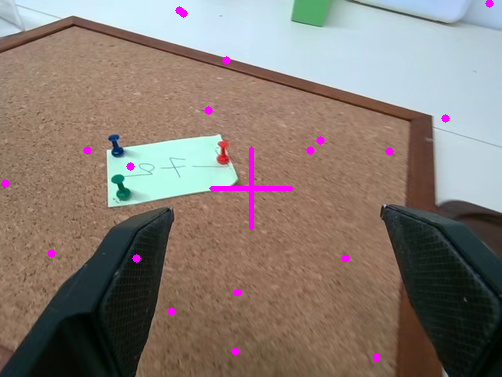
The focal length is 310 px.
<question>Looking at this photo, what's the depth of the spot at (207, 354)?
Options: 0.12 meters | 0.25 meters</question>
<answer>0.12 meters</answer>
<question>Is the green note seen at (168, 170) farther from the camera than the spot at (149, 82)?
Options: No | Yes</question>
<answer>No</answer>
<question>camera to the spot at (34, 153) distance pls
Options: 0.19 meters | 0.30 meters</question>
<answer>0.19 meters</answer>
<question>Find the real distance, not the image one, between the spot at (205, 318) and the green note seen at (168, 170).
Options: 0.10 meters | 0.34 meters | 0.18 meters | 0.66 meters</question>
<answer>0.10 meters</answer>
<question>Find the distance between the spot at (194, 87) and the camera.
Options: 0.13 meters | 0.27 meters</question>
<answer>0.27 meters</answer>
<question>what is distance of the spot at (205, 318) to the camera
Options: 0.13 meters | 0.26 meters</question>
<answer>0.13 meters</answer>
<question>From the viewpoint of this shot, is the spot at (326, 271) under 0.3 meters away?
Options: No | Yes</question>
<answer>Yes</answer>
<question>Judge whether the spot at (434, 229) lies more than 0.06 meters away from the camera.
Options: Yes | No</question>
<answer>Yes</answer>
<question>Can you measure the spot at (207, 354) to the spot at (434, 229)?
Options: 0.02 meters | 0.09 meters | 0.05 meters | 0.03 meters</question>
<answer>0.09 meters</answer>
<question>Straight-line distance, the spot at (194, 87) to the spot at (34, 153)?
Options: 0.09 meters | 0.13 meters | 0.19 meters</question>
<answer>0.13 meters</answer>
